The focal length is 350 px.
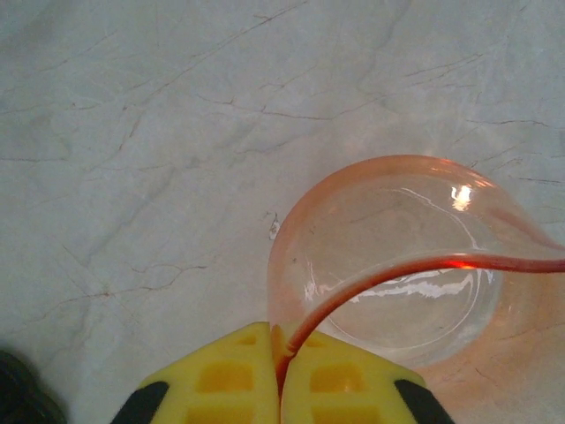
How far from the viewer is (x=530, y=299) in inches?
5.93

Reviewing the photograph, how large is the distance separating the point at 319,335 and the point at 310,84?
109 mm

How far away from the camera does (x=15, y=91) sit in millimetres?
163

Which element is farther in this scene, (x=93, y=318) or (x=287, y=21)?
(x=93, y=318)

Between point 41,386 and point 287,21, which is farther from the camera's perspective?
point 41,386

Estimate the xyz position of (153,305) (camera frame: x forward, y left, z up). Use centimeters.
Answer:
(16.6, 6.0, -4.4)

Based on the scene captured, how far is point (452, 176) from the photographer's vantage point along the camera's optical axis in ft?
0.486

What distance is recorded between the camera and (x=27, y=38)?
16.0cm

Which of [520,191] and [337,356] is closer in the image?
[337,356]

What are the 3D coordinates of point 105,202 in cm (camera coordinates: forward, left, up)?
(16.4, 8.2, 0.5)

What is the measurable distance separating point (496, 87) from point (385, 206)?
68mm

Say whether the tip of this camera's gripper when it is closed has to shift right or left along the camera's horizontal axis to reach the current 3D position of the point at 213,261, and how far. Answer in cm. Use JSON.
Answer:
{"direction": "left", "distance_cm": 3.1}

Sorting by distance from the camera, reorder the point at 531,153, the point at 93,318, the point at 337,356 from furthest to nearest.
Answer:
1. the point at 93,318
2. the point at 531,153
3. the point at 337,356

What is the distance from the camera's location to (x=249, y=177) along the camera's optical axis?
0.514 ft

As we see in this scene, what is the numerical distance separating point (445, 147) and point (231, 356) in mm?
126

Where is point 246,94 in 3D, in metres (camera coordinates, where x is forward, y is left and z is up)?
(0.153, 0.014, 0.053)

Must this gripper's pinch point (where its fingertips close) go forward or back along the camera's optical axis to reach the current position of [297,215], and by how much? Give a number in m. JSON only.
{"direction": "forward", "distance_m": 0.063}

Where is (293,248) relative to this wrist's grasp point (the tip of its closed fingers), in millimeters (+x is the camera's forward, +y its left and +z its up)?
(64, -6, 19)

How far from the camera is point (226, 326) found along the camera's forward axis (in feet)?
0.537

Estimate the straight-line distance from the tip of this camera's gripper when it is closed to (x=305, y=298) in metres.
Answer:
0.065

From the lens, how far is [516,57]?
5.61 inches

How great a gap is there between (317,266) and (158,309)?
7.9 centimetres

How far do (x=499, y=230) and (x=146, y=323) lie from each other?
167 mm

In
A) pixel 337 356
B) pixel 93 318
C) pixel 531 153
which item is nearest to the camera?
pixel 337 356

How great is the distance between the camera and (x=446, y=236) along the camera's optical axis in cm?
14.9

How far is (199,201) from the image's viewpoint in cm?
16.0

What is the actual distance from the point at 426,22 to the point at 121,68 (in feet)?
0.445
